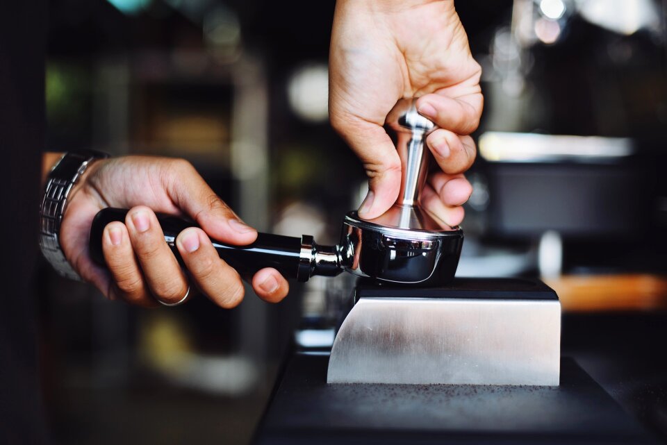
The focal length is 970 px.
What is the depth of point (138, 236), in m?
0.558
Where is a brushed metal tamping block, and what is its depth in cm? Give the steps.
Position in the image: (451, 334)
Endpoints: (335, 343), (560, 328)
Span in pixels = sqrt((560 - 335)**2 + (343 - 328)**2) = 225 px
Actual span ~ 11.5 cm
Distance from the camera = focal length * actual span / span in pixels = 970 * 11.5 / 225 = 49.6 cm
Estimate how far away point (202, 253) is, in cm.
56.1
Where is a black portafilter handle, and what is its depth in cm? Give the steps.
Position in the image: (240, 255)
Endpoints: (92, 226), (340, 266)
Span in pixels = sqrt((340 - 92)**2 + (266 - 226)**2) = 251 px
Actual span ~ 14.2 cm
Distance from the camera = focal length * actual span / span in pixels = 970 * 14.2 / 251 = 54.9 cm
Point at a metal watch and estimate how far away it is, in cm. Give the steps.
Position in the image: (59, 204)
Endpoints: (51, 264), (71, 153)
Span in pixels = sqrt((71 - 51)**2 + (264 - 153)**2) = 113 px
Actual span ~ 7.5 cm
Distance from the camera = focal length * actual span / span in pixels = 970 * 7.5 / 113 = 64.4 cm
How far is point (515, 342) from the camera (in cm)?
49.4
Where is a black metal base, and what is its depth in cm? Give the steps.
Position in the image: (440, 411)
Endpoints: (268, 408), (652, 439)
Span in pixels = sqrt((652 - 268)**2 + (439 - 408)**2) = 385 px
Actual span ~ 17.8 cm
Distance from the camera = focal length * actual span / span in pixels = 970 * 17.8 / 385 = 44.8 cm
